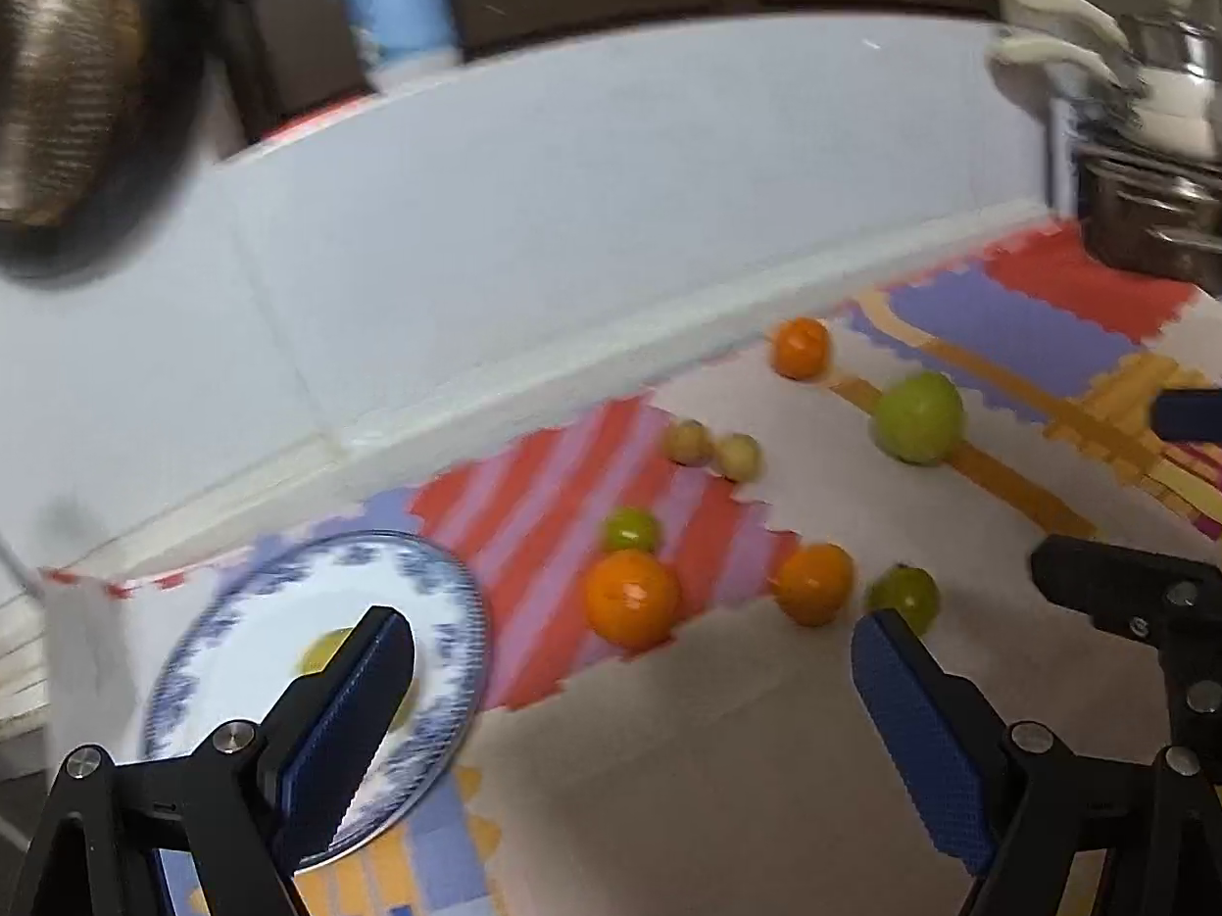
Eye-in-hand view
Input: Can you estimate how wide the orange near 630,591 actually is?
[A] 4.1 centimeters
[B] 1.9 centimeters
Output: A
Input: Could you work out the distance between the blue-patterned plate near 276,622 and the orange near 630,591?
[A] 22.0 centimeters
[B] 13.5 centimeters
Output: A
Input: Depth comparison between the orange near 630,591 and the blue-patterned plate near 276,622: which is farther?
[A] the blue-patterned plate
[B] the orange
Output: A
